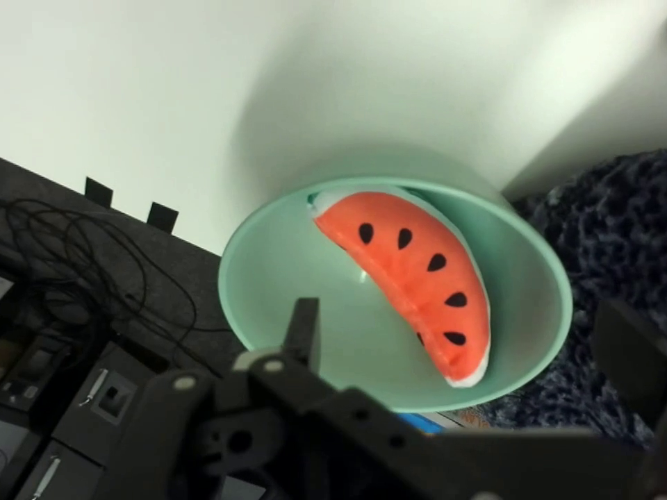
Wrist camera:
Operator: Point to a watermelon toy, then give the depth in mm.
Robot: x=421, y=267, 263 mm
